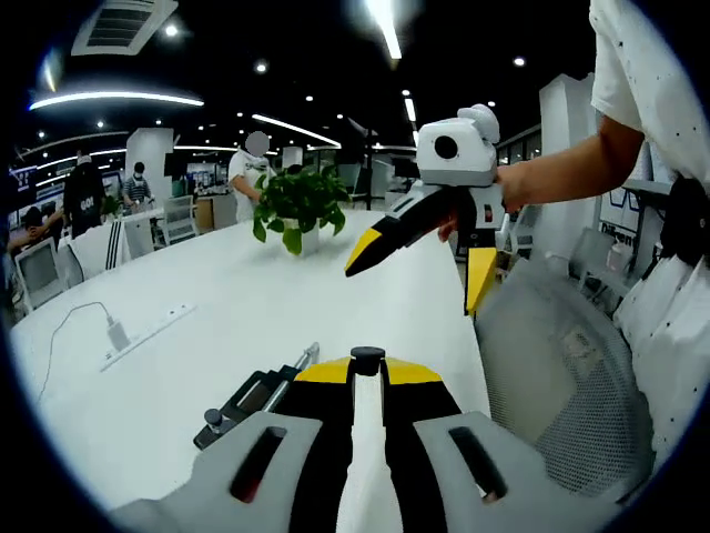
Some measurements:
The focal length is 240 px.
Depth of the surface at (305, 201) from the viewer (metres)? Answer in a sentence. The surface at (305, 201) is at a depth of 0.691 metres.
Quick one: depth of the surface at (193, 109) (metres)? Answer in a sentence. The distance between the lens and the surface at (193, 109) is 3.262 metres.
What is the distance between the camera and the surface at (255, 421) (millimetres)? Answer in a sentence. In camera coordinates, the surface at (255, 421) has a depth of 53 millimetres.
